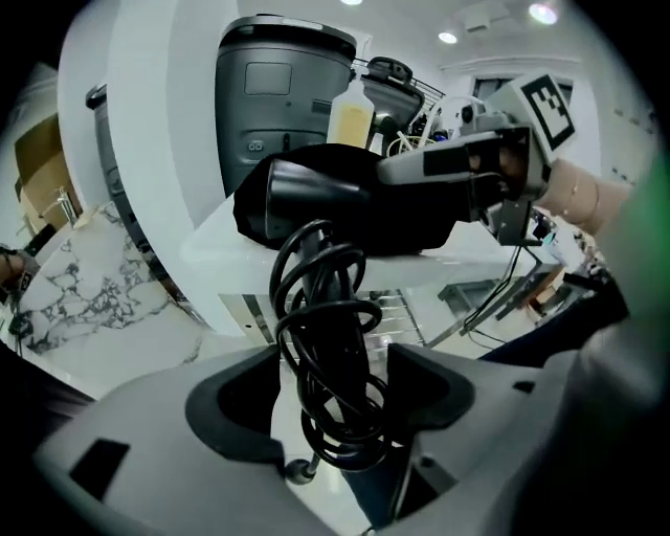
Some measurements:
* **nearer the camera, the spot at pixel <382, 138> or the spot at pixel <208, 193>:** the spot at pixel <208, 193>
* **nearer to lens (the spot at pixel <382, 135> / the spot at pixel <332, 127>):** the spot at pixel <332, 127>
* **the spot at pixel <311, 184>/the spot at pixel <330, 131> closer to camera:** the spot at pixel <311, 184>
* **dist the spot at pixel <208, 193> to the spot at pixel <332, 127>:** 41.9 centimetres
